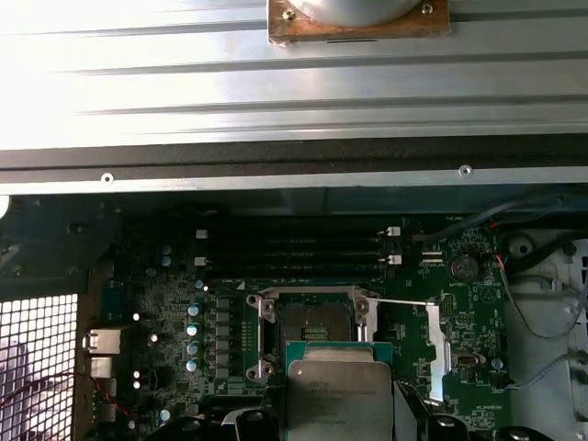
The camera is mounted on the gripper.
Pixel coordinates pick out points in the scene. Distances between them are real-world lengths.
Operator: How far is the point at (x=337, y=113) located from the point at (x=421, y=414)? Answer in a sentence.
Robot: Measured point to point, the point at (x=337, y=113) and the point at (x=421, y=414) are 25.3 cm apart.
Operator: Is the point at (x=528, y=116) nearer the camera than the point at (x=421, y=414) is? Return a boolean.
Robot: False
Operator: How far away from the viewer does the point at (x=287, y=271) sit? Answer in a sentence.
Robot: The image puts the point at (x=287, y=271) at a depth of 28.1 cm.
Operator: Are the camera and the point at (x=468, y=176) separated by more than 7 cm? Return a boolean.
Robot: True
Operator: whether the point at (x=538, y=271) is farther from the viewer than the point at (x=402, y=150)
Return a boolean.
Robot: True
